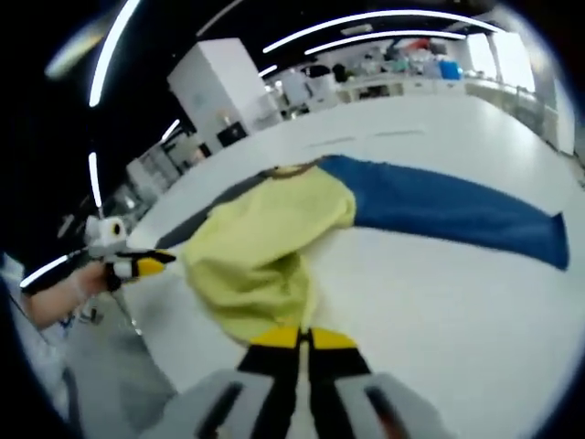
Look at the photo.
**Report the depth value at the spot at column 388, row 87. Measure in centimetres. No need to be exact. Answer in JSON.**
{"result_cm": 315}

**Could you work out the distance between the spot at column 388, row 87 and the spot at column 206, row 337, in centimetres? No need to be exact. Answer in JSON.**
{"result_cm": 516}

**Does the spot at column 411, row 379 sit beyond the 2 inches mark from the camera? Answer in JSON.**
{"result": true}

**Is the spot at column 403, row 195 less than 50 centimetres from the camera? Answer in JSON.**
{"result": true}

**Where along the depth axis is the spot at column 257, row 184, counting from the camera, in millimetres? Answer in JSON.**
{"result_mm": 424}

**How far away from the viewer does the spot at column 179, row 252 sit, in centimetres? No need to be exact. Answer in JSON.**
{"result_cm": 37}

